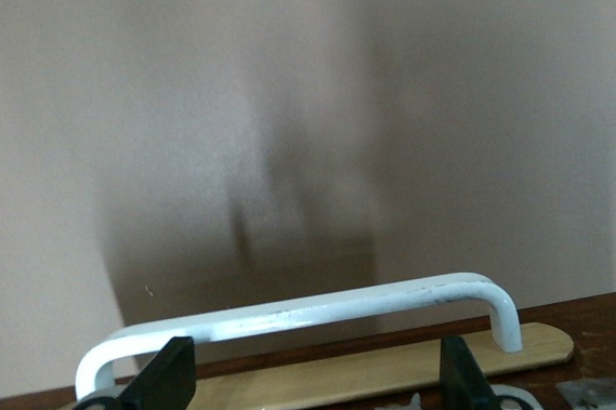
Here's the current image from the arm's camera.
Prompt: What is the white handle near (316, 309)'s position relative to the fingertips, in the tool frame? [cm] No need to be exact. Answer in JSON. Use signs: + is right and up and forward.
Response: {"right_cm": 0, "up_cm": 2, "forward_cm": 0}

